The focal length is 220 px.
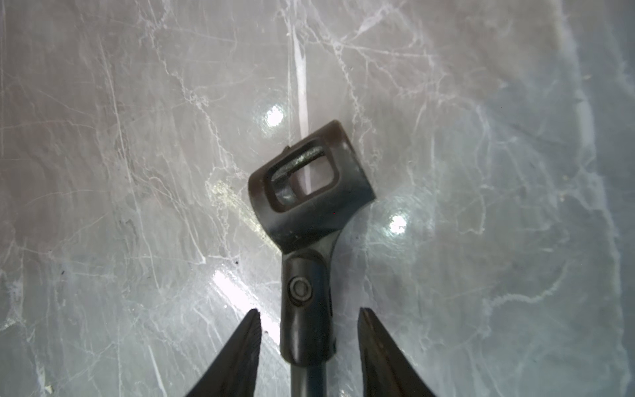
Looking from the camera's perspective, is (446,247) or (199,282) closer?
(446,247)

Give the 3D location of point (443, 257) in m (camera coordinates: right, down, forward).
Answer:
(0.066, 0.030, 0.111)

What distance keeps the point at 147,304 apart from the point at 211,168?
9.2 centimetres

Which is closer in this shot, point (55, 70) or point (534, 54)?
point (534, 54)

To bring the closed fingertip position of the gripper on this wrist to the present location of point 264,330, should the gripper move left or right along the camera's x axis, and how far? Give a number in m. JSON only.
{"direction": "left", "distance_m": 0.027}

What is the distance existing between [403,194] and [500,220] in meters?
0.046

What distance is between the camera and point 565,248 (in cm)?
10.2

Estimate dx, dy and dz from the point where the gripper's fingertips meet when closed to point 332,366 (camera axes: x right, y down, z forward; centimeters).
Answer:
(1.2, 3.7, 2.7)

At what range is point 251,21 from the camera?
0.124 meters

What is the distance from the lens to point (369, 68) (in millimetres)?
114

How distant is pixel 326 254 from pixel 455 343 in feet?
0.263

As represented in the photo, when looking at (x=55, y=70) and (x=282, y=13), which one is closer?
(x=282, y=13)

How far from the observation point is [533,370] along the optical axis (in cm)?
10.5

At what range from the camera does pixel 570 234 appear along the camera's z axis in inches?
4.00

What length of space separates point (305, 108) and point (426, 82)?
0.061 meters

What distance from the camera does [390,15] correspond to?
112mm

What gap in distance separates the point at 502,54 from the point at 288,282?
140 mm

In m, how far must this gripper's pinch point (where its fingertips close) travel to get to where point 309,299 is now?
0.009

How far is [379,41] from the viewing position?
113 millimetres

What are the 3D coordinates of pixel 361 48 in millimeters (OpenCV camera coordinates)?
(26, -70, 115)

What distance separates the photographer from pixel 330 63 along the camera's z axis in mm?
118

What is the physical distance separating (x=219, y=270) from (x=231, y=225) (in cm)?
2.7

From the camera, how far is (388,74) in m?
0.113

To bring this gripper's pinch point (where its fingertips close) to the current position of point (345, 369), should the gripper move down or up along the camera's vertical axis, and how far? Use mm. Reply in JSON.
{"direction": "down", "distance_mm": 38}

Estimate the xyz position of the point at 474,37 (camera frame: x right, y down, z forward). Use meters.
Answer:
(0.078, -0.070, 0.106)
